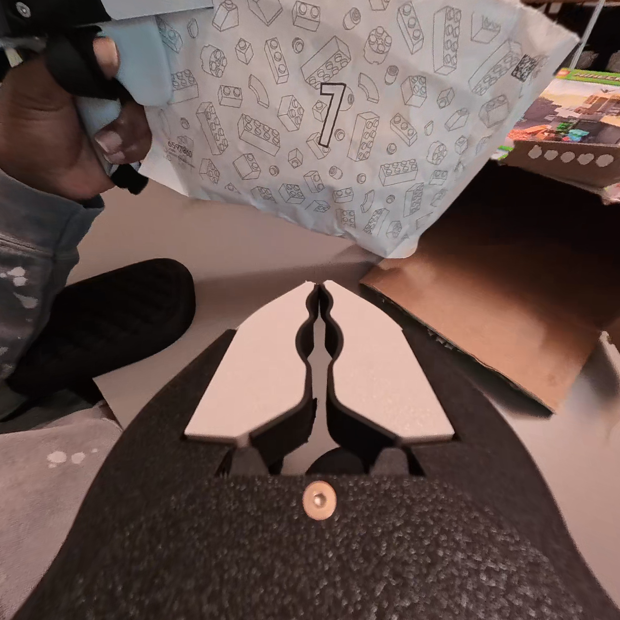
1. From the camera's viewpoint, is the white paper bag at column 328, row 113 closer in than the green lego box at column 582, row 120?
Yep.
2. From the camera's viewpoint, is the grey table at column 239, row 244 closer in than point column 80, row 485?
Nope.
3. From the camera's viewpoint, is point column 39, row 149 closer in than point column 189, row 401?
Nope.
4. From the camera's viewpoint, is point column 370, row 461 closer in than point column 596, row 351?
Yep.
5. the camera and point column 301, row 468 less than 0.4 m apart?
Yep.
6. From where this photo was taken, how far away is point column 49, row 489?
0.185 m.
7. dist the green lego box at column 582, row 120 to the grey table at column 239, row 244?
0.369 m.
